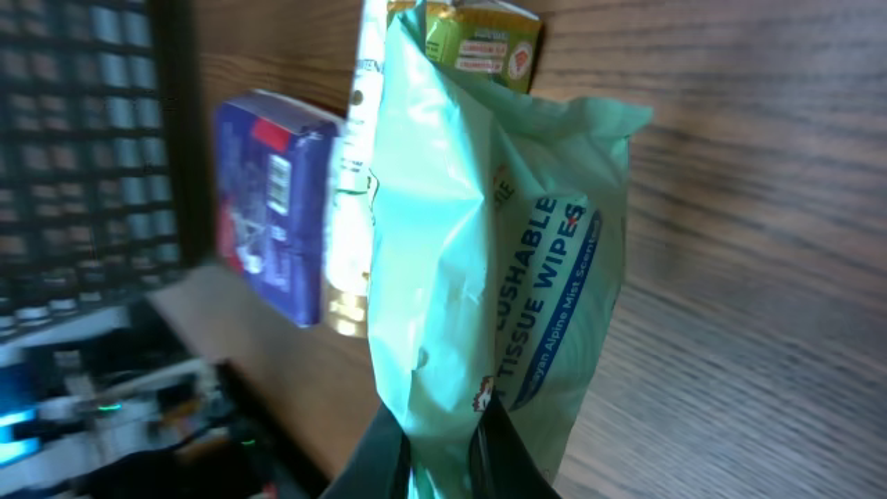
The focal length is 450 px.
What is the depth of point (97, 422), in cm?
238.7
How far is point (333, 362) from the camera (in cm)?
37.5
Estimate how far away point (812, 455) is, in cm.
15.0
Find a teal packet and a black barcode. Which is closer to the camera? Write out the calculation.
Teal packet: pixel (516, 222), depth ≈ 8.3 cm
Black barcode: pixel (279, 175), depth ≈ 25.8 cm
Comparison: 8.3 < 25.8
Closer to the camera: teal packet
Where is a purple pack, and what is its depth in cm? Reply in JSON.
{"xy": [275, 132], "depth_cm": 25.8}
